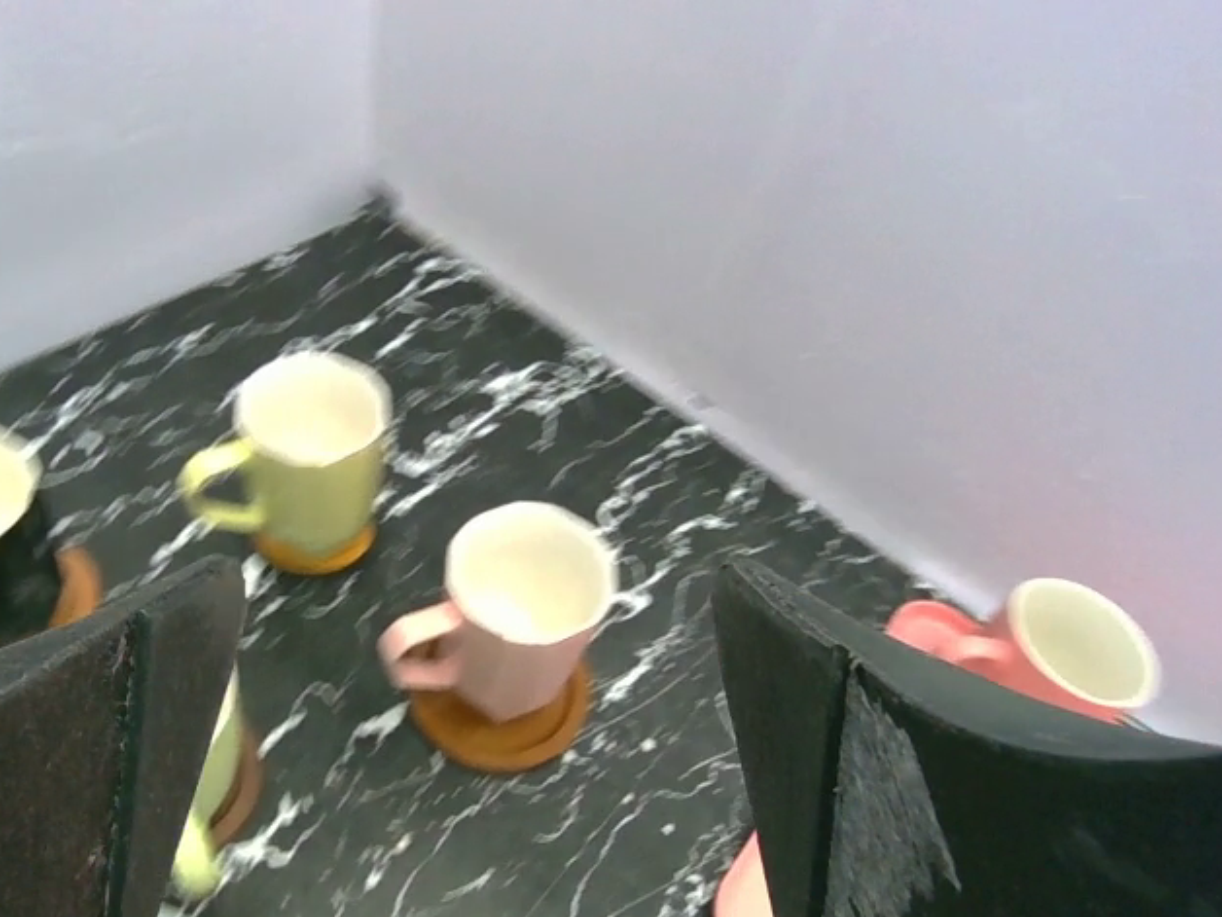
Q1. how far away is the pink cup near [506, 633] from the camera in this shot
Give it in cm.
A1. ~39.5 cm.

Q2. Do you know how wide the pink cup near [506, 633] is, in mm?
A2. ~81 mm.

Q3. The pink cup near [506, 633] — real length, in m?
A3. ~0.114 m.

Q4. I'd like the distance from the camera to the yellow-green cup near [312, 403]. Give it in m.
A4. ~0.485 m.

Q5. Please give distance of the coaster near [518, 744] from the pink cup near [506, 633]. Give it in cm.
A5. ~10.9 cm.

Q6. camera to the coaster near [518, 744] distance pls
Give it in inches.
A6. ~18.6 in.

